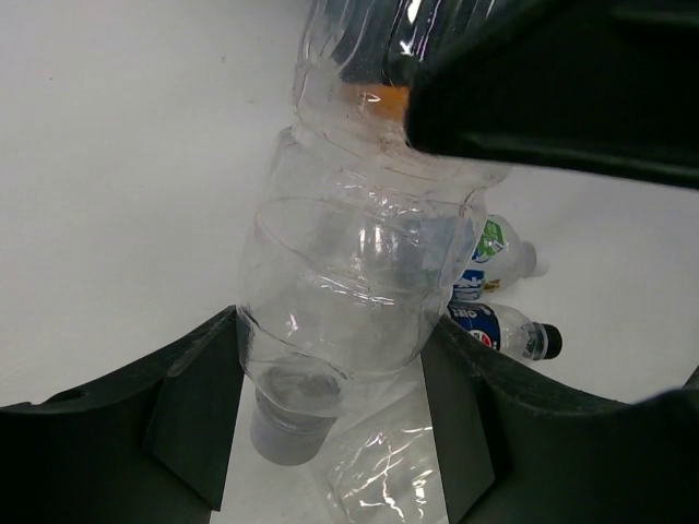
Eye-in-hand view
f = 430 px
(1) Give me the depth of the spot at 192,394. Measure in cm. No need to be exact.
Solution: Approx. 10 centimeters
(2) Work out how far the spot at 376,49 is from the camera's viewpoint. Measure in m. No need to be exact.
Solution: Approx. 0.14 meters
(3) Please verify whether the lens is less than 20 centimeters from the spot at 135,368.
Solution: Yes
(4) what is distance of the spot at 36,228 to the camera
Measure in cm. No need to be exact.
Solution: Approx. 30 centimeters
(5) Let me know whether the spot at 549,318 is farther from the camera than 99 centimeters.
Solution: No
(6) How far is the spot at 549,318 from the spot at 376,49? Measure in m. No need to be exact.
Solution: Approx. 0.33 meters
